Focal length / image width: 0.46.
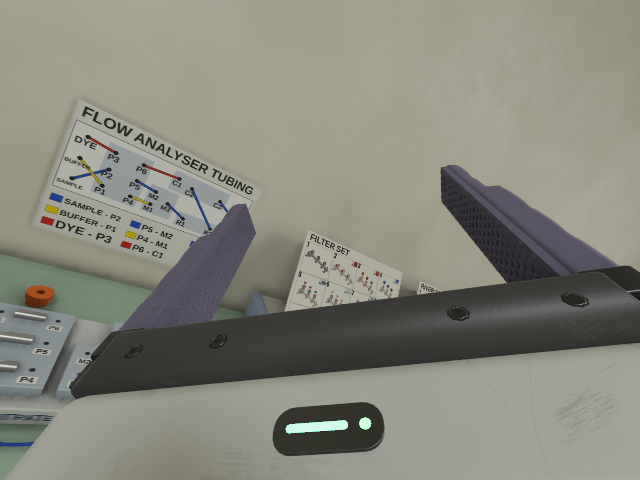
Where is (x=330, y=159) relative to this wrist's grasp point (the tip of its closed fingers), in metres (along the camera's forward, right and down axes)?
(0.659, 0.015, -0.203)

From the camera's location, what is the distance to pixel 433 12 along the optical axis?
79.2 cm

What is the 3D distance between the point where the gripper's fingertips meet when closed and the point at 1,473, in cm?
54.0

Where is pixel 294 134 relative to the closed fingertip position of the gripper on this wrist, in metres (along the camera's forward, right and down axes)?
(0.591, -0.081, -0.250)

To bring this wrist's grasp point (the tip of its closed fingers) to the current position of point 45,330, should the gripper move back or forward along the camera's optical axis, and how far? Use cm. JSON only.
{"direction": "forward", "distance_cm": 30.6}

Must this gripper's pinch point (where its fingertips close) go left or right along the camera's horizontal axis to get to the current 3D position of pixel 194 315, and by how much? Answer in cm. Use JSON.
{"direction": "left", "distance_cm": 6.8}

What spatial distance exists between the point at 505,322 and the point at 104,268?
0.92 metres

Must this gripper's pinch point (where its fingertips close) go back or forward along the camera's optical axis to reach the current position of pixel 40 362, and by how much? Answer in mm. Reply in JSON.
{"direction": "forward", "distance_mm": 258}

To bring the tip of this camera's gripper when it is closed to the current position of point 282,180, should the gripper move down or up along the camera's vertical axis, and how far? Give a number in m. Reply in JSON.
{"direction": "up", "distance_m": 0.138}

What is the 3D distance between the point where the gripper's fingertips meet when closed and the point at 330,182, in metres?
0.70

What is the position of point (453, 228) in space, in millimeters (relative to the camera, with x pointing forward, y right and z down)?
(1175, 514, -44)

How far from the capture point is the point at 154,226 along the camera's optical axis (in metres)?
0.77

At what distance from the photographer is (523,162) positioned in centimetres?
115.8

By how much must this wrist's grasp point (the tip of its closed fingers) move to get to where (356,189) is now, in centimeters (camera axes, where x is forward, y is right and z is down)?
(73.3, 9.8, -13.0)

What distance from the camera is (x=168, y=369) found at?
0.238 feet

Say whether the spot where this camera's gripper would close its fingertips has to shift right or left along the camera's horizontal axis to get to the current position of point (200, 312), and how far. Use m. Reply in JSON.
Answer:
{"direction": "left", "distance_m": 0.068}

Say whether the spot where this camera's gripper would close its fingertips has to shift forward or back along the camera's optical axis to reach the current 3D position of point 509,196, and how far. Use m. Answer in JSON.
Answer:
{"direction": "back", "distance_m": 0.070}

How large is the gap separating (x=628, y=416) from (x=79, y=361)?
0.65 meters

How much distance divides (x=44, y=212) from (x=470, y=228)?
2.801ft

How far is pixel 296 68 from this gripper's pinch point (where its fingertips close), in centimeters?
65.6
